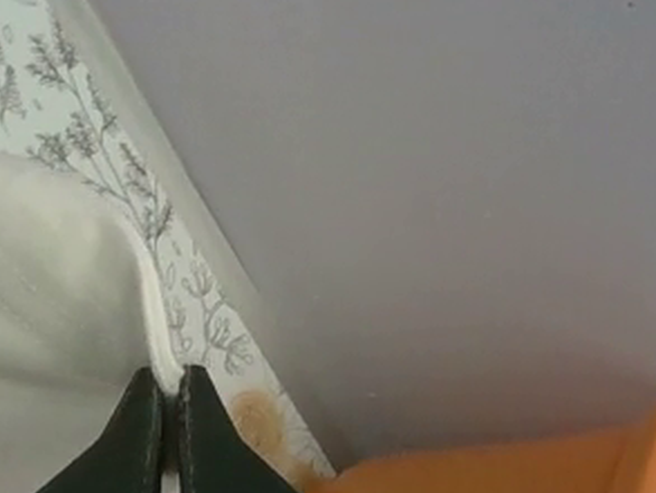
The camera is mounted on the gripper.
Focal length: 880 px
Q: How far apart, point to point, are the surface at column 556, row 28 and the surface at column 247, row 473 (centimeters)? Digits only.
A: 24.5
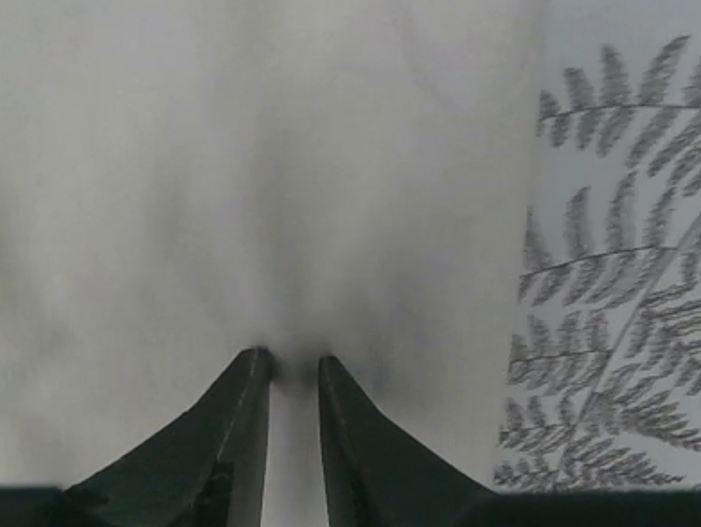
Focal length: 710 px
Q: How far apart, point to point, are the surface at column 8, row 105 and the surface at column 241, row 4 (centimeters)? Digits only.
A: 4.6
